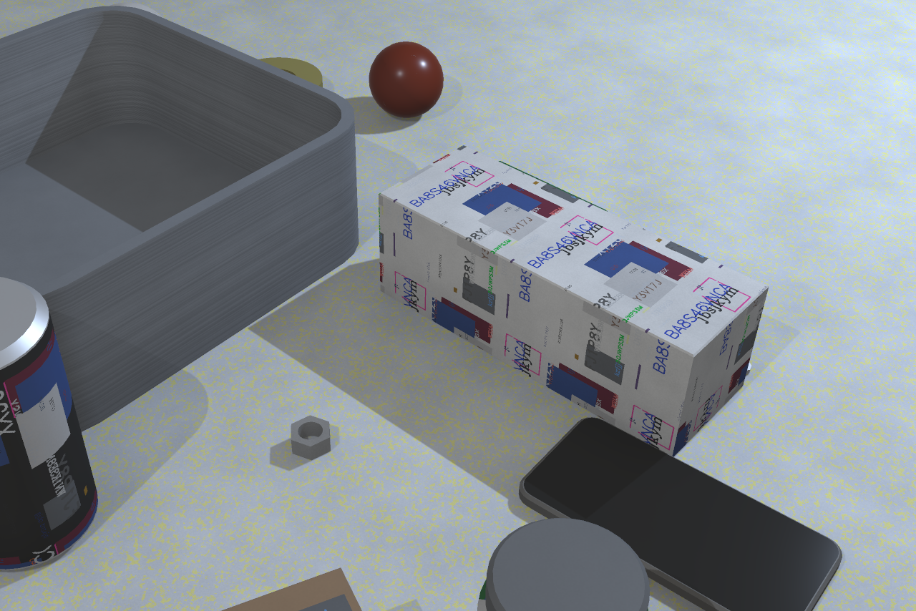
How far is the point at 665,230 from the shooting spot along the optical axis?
2.353 feet

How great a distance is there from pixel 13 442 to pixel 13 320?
1.97 inches

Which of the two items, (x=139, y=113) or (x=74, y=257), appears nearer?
(x=74, y=257)

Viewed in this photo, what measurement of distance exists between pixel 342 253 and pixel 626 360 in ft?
0.690

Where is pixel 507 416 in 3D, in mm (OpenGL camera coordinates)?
(26, -58, -579)

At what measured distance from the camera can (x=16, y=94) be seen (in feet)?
2.381

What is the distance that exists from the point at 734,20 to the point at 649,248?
479mm

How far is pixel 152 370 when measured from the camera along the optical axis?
22.90 inches

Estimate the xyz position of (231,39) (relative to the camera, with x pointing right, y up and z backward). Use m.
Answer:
(-0.190, 0.223, -0.919)

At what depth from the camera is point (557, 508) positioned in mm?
520

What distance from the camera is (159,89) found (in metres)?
0.770

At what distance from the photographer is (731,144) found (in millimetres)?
806

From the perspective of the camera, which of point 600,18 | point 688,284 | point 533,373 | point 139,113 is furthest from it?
point 600,18

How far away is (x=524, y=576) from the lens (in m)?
0.375

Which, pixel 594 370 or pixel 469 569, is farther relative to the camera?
pixel 594 370

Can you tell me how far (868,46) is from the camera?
944 mm

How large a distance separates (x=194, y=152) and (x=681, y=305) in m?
0.388
